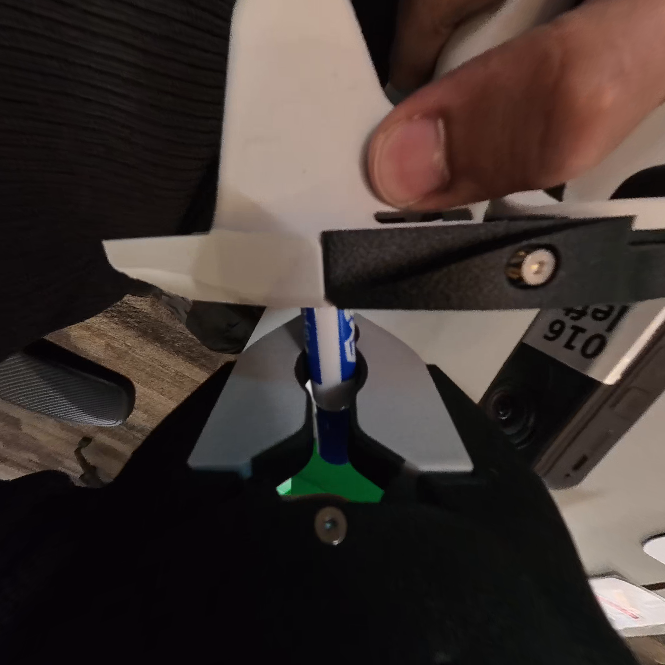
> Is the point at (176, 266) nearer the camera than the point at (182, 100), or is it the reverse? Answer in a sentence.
Comparing the point at (176, 266) with the point at (182, 100), the nearer to the camera is the point at (176, 266).
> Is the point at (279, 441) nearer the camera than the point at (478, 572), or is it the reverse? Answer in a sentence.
Comparing the point at (279, 441) with the point at (478, 572), the nearer to the camera is the point at (478, 572).
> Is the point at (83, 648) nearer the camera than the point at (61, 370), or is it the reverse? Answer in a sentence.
Comparing the point at (83, 648) with the point at (61, 370), the nearer to the camera is the point at (83, 648).
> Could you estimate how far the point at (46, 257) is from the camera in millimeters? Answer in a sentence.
The scene depth at the point at (46, 257) is 167 mm.
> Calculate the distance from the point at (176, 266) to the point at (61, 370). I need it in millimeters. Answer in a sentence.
The point at (176, 266) and the point at (61, 370) are 251 mm apart.
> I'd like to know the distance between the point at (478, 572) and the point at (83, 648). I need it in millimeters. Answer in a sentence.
The direct distance between the point at (478, 572) and the point at (83, 648) works out to 58 mm.
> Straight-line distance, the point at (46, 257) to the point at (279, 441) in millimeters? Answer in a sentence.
From the point at (46, 257) to the point at (279, 441) it is 199 mm.
